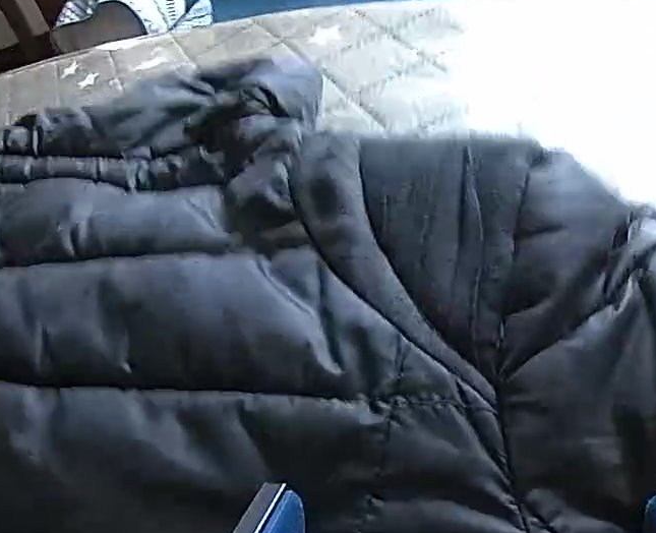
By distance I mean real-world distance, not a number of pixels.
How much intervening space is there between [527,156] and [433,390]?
0.232 feet

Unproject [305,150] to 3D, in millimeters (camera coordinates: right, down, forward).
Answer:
(-7, -35, 185)

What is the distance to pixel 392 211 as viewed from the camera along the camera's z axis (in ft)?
0.52

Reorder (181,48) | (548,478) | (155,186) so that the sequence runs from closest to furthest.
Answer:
(548,478), (155,186), (181,48)

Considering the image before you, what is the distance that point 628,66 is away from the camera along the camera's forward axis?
26.0 centimetres

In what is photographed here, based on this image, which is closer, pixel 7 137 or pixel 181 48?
pixel 7 137

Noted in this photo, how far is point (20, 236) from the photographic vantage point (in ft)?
0.65

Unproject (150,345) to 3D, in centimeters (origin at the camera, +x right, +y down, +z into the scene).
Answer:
(-4.5, 1.9, 15.2)

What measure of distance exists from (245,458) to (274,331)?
0.098 ft

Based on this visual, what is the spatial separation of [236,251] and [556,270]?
85mm

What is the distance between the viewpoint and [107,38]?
1073mm

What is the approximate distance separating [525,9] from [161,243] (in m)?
0.25

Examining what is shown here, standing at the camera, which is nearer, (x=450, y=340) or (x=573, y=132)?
(x=450, y=340)

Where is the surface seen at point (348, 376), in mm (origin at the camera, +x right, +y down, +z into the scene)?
(4, 24, 135)

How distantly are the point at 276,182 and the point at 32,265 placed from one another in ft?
0.29

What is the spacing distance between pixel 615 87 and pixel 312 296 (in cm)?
18.7

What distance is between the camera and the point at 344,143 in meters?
0.18

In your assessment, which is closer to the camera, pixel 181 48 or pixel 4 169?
pixel 4 169

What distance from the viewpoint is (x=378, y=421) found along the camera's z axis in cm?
12.7

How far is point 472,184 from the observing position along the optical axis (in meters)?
0.16

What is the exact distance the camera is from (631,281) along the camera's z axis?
0.12 m

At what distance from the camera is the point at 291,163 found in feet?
0.60

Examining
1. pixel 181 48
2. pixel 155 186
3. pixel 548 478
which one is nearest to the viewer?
pixel 548 478
